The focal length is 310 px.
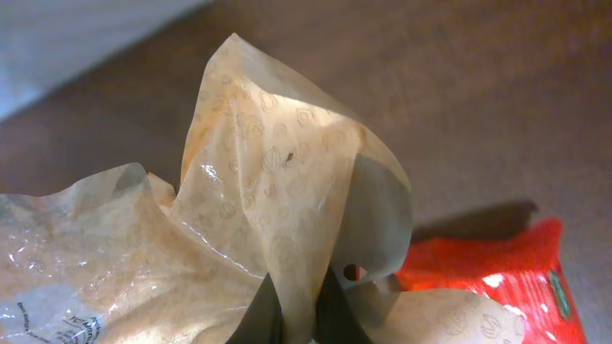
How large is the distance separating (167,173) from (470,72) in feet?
0.740

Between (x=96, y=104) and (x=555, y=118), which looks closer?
(x=555, y=118)

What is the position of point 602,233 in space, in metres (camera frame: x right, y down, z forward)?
(0.173, 0.036, 0.177)

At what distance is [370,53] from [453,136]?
0.078 m

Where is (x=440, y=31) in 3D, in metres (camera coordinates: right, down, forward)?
(0.089, -0.091, 0.200)

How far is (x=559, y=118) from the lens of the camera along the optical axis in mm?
184

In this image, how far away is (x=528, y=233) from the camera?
182 mm

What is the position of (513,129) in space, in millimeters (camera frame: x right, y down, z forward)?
(129, -26, 189)

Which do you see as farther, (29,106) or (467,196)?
(29,106)

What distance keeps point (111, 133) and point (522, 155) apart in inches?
11.83

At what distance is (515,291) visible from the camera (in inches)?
6.22

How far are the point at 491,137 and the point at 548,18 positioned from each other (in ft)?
0.258

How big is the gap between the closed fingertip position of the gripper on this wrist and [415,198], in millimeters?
130

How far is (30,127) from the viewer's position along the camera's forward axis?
0.897ft

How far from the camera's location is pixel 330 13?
21.6 centimetres

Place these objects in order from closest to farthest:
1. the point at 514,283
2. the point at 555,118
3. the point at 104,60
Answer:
the point at 514,283 → the point at 555,118 → the point at 104,60

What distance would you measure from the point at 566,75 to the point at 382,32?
113mm

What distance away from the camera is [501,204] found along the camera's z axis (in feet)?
0.621

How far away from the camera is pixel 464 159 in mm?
195

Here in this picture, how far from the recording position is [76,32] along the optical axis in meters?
0.225

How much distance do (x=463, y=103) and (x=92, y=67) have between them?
11.35 inches

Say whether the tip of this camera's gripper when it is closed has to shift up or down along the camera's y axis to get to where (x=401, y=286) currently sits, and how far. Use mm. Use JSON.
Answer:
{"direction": "down", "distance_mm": 33}

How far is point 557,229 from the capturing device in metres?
0.177

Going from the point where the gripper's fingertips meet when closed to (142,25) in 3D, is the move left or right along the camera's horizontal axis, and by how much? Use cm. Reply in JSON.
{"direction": "left", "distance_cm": 12.2}

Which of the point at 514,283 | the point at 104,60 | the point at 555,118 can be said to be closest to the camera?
the point at 514,283

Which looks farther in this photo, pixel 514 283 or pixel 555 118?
pixel 555 118

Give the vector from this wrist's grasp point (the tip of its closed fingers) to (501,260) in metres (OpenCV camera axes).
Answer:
(0.108, 0.014, 0.072)
